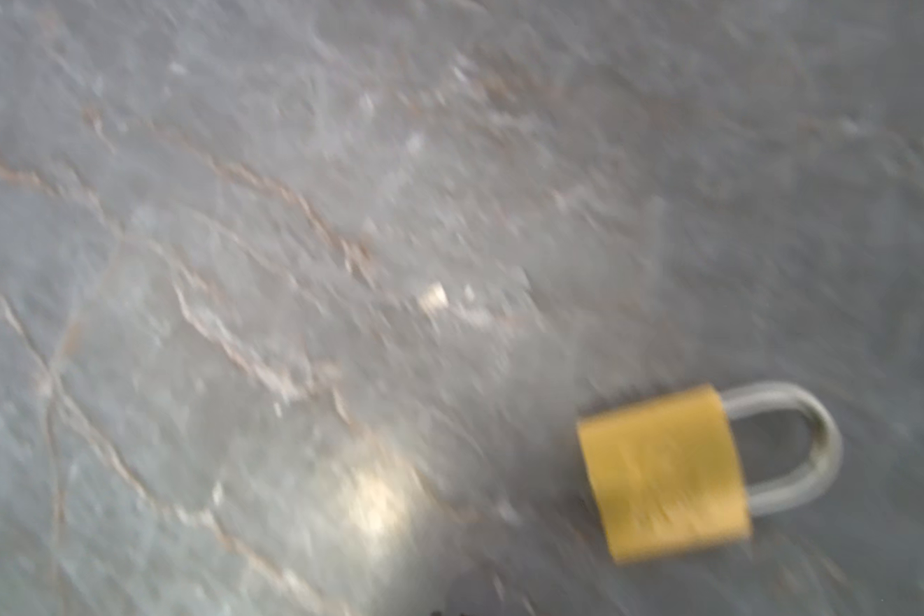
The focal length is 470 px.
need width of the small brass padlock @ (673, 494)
2.6 centimeters.
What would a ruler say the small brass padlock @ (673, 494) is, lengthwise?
4.6 centimeters.
